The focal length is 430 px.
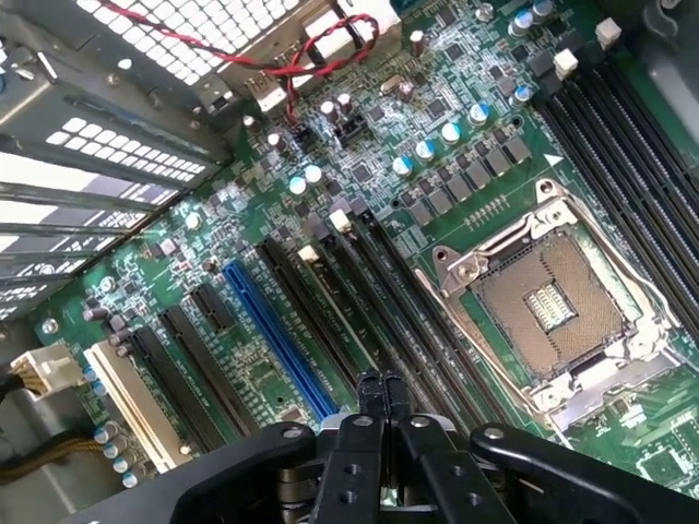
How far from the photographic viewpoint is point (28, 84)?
0.347 ft

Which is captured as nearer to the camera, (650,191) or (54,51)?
(54,51)

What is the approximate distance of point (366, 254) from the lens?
0.203m

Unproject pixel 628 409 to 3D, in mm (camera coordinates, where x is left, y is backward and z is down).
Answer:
(-130, -197, 66)

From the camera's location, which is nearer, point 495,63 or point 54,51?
point 54,51

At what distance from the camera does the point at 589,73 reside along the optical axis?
7.33 inches

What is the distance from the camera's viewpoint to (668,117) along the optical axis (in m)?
0.188

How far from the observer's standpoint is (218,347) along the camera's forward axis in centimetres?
22.0

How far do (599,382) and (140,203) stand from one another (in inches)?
8.82

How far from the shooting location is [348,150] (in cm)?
20.7

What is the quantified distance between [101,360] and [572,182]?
0.241 m

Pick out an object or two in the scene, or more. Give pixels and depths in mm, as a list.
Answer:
- motherboard [360,186]: 207 mm

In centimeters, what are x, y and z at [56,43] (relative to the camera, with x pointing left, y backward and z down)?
(8.0, -11.6, -6.1)

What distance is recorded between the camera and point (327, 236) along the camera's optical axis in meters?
0.190

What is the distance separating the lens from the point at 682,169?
18.6 cm

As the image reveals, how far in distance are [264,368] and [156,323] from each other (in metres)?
0.062

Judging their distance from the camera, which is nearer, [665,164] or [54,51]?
[54,51]

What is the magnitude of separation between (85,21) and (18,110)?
34 mm
